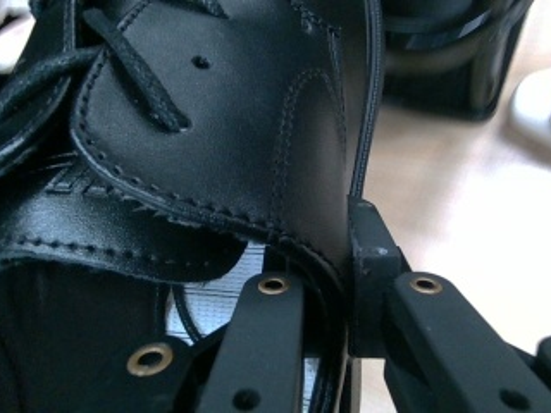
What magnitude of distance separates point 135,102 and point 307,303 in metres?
0.055

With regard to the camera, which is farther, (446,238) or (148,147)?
(446,238)

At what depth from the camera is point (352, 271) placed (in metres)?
0.083

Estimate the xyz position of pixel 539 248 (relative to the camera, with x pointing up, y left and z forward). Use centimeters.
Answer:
(-2.5, -15.9, 21.5)

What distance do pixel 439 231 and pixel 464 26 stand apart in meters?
0.130

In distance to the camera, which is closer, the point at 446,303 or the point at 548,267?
the point at 446,303

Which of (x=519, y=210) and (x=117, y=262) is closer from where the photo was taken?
(x=117, y=262)

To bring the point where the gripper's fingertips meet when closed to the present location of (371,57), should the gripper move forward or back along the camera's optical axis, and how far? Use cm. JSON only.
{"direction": "forward", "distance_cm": 2.8}

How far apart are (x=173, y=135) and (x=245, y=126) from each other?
1.5 centimetres

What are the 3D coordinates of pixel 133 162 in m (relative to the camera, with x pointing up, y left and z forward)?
(0.008, 0.026, 0.071)

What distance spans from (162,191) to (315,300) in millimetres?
39

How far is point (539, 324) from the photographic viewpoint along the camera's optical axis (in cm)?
20.8

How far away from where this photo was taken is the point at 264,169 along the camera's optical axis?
7.8 cm

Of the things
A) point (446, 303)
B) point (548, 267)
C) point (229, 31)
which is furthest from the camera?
point (548, 267)

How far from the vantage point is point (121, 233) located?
0.233 ft

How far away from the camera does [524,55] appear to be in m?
0.239

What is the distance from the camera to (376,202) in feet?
0.866

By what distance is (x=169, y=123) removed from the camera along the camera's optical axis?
76 millimetres

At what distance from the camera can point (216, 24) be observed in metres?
0.090

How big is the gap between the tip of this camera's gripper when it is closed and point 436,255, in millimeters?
159

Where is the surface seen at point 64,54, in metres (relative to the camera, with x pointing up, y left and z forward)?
(0.032, 0.044, 0.080)

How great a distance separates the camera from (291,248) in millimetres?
73

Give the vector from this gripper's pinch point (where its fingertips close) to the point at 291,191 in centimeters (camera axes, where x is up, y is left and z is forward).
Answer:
(1.0, 1.2, -3.4)

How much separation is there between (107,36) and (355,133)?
3.44 inches

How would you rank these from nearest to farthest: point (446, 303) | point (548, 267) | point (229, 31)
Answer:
point (446, 303) → point (229, 31) → point (548, 267)

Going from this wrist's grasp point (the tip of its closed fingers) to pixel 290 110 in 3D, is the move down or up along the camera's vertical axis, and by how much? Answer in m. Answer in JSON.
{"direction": "up", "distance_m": 0.028}
